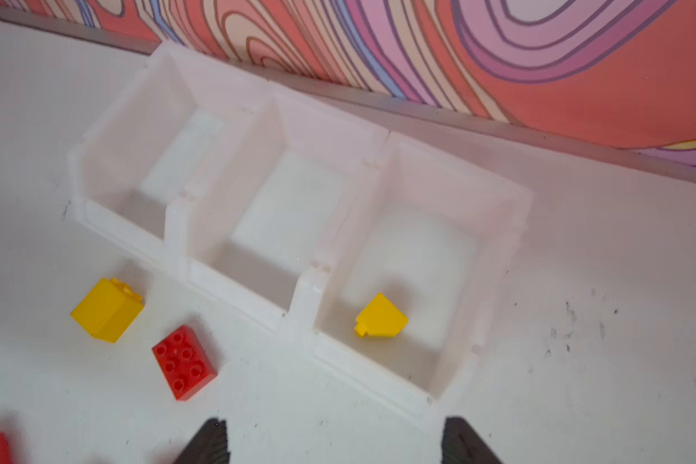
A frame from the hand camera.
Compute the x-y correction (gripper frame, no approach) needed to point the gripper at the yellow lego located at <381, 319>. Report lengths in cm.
3.8 right, 11.1 down
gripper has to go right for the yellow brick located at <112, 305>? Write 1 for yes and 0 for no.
0
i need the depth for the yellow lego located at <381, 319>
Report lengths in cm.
30.3
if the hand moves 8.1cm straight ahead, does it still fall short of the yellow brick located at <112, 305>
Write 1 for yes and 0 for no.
1
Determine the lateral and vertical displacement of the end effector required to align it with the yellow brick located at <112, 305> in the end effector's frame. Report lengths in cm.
19.1 left, 11.6 down
